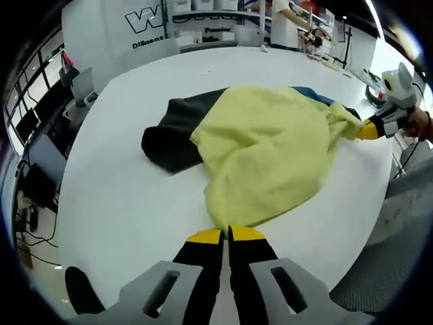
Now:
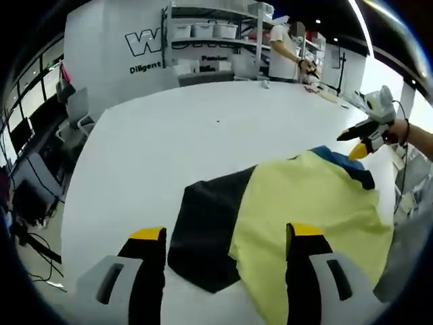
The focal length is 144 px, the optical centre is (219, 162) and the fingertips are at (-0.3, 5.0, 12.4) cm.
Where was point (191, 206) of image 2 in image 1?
[172, 113]
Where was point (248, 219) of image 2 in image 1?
[215, 117]
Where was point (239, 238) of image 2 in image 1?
[203, 129]
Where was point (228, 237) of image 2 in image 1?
[193, 128]
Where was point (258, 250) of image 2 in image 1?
[219, 138]
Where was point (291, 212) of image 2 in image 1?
[256, 121]
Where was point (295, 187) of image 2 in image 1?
[267, 106]
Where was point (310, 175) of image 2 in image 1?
[284, 101]
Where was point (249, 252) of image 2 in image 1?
[210, 140]
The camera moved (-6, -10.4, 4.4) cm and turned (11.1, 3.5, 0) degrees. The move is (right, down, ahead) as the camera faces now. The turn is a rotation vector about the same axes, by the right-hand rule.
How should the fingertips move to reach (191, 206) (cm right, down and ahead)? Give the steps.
In image 1: (172, 113)
Lens distortion: too large to triangulate
Depth by eye ≈ 19.9 cm
Right of the camera ≈ -4.1 cm
Down from the camera ≈ 6.5 cm
Offset = (right, down, depth) − fingertips = (-4.1, 6.5, 19.9) − (-0.3, 5.0, 12.4) = (-3.8, 1.5, 7.5) cm
Between the fingers? no
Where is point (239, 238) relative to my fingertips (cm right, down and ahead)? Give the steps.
In image 1: (203, 129)
Lens distortion: too large to triangulate
Depth by eye ≈ 16.2 cm
Right of the camera ≈ 2.5 cm
Down from the camera ≈ 9.6 cm
Offset = (right, down, depth) − fingertips = (2.5, 9.6, 16.2) − (-0.3, 5.0, 12.4) = (2.8, 4.6, 3.8) cm
Between the fingers? no
